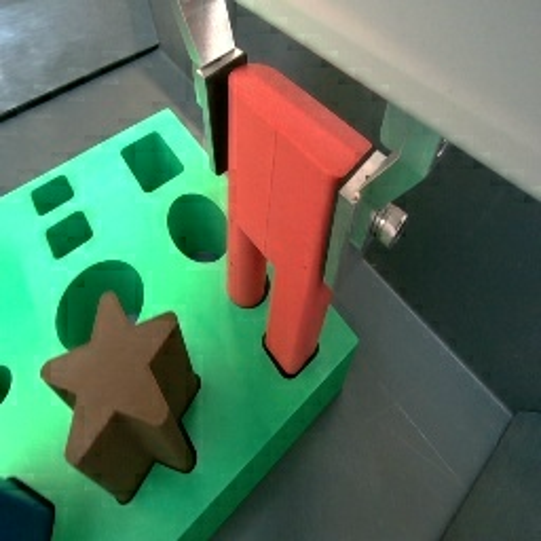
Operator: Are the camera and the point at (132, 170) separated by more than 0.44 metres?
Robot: No
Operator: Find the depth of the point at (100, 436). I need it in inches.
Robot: About 4.7 inches
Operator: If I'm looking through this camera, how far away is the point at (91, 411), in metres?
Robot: About 0.121 metres
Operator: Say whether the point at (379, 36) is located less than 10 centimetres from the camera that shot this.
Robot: Yes
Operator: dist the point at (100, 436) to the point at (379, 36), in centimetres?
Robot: About 12.7 centimetres
